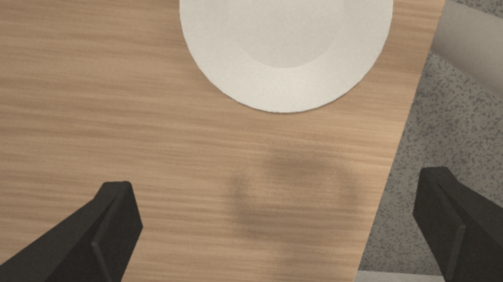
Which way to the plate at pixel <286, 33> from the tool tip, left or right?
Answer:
Looks like right.
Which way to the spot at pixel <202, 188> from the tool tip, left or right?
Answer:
Looks like left.
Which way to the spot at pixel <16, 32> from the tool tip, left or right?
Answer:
Looks like left.
